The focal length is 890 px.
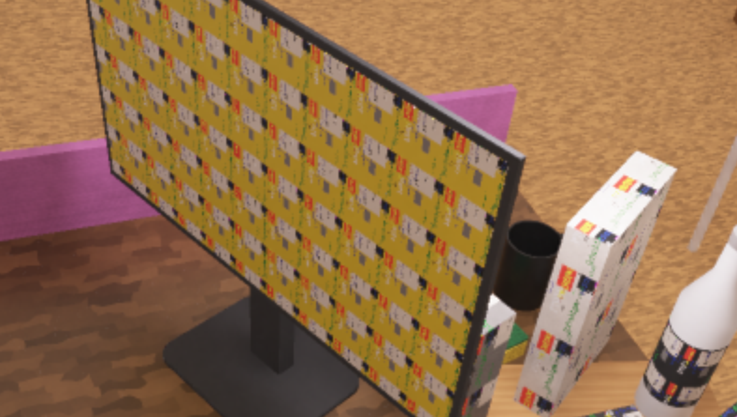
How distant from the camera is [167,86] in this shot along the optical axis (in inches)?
39.57

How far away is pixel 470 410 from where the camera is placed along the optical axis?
41.09 inches

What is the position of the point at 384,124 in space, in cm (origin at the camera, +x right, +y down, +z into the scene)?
(1.4, -7.1, 76.8)

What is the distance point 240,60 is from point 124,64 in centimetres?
23.3

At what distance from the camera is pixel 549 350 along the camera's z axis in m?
1.06

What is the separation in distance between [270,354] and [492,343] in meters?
0.30

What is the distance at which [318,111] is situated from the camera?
2.711ft

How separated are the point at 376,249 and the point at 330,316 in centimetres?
14.6

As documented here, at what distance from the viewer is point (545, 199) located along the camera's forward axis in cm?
256.8

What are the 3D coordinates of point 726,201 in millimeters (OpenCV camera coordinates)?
(1068, -22, 2638)

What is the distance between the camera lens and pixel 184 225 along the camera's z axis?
44.11 inches

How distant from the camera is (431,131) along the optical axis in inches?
28.74

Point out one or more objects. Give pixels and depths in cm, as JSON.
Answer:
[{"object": "monitor", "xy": [294, 193], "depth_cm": 91.2}, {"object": "mug", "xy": [526, 272], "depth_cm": 122.8}, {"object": "bottle", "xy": [696, 335], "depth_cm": 102.9}]

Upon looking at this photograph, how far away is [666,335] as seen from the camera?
107.3cm
